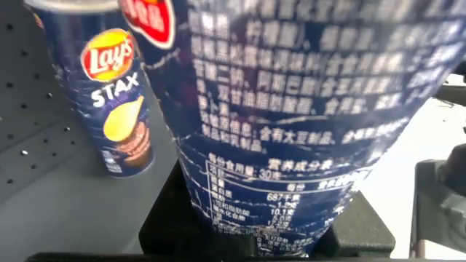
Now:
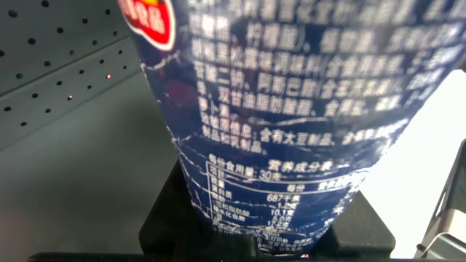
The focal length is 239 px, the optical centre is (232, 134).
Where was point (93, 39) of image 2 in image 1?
[9, 134]
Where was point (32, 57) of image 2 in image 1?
out of view
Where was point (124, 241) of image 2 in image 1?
out of view
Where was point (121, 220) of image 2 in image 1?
out of view
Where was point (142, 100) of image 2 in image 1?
[74, 185]
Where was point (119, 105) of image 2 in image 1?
[47, 195]
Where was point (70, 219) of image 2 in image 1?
out of view
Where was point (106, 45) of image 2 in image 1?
[27, 136]
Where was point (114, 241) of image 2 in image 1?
out of view
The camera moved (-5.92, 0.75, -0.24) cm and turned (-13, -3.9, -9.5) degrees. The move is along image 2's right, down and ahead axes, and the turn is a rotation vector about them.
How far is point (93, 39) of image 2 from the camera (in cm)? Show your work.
Match in image 1: (9, 134)
Lens distortion: small
Corrected for the turn = (9, 134) rotated by (13, 3.9, 9.5) degrees = (36, 45)
Parallax in x = 36 - 93 = -57 px
Pixels from centre = 36 - 232 = -196 px
Depth = (focal length · move right - pixels from centre · move ahead) / parallax = (239 · (-5.92) - (-196) · (-0.24)) / (-57) = (-1414.88 - 47.04) / (-57) = -1461.92 / (-57) = 25.6 cm
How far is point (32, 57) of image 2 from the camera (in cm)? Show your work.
Match in image 1: out of view, so can't triangulate
Depth by eye ≈ 21.9 cm
